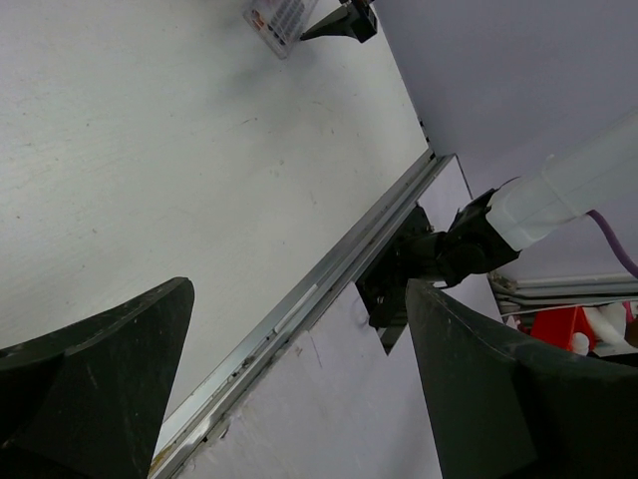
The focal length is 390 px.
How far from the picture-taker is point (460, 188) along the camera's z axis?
70.8 centimetres

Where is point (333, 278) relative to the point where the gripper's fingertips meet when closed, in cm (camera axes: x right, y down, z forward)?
(2.9, 2.2, 27.4)

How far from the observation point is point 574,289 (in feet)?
2.234

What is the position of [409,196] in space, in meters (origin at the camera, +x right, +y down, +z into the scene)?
(0.143, -0.069, 0.574)

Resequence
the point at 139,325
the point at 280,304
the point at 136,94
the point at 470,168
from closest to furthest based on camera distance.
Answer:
the point at 139,325 < the point at 136,94 < the point at 280,304 < the point at 470,168

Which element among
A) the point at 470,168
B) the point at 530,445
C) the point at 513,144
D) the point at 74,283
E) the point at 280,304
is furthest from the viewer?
the point at 470,168

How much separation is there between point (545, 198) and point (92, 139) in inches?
14.99

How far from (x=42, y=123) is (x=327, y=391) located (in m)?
0.324

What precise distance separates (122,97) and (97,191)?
0.074 meters

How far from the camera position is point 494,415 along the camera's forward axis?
76mm

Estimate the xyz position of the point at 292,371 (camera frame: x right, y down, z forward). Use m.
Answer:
(-0.017, 0.117, 0.358)

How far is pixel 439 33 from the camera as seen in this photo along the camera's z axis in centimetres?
60.7

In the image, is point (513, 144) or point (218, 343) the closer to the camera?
point (218, 343)

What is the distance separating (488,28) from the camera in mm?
572

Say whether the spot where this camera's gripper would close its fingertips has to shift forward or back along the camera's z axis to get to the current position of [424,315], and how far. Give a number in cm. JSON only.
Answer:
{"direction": "back", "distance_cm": 2.3}

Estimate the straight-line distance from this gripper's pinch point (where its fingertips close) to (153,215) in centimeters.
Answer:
17.9

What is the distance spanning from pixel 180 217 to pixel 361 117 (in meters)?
0.301

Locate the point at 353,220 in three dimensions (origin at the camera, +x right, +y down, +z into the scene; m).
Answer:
(0.049, -0.027, 0.464)

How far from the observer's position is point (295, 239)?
38.9 cm

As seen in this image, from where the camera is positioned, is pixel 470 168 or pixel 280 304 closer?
pixel 280 304

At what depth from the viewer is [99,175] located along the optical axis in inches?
10.28

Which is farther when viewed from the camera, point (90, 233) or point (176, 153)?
point (176, 153)

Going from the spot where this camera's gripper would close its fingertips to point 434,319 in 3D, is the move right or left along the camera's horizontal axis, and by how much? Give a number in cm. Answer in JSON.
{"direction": "right", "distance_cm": 4.1}

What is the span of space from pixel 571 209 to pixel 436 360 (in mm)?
321

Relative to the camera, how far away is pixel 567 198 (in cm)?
35.1

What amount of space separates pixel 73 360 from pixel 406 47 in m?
0.691

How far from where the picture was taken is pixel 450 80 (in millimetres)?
635
